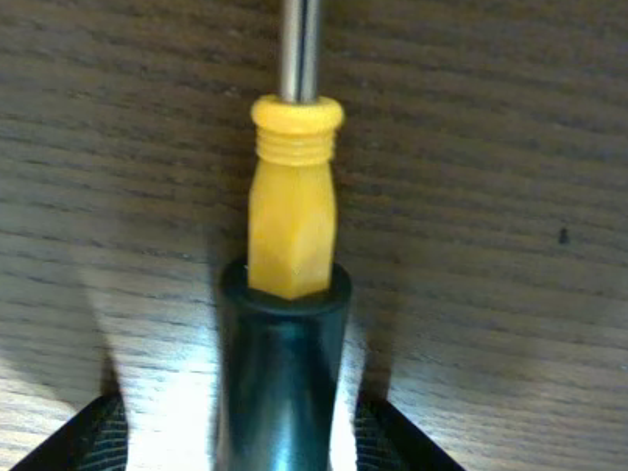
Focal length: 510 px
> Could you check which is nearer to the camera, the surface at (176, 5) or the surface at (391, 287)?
The nearer one is the surface at (176, 5).
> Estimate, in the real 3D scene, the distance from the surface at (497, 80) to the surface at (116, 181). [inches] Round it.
Somewhere around 2 inches.
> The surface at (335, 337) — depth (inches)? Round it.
Somewhere near 3 inches.
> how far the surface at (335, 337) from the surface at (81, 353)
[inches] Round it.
Straight line: 2 inches.
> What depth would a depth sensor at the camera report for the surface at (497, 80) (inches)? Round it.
Approximately 3 inches.
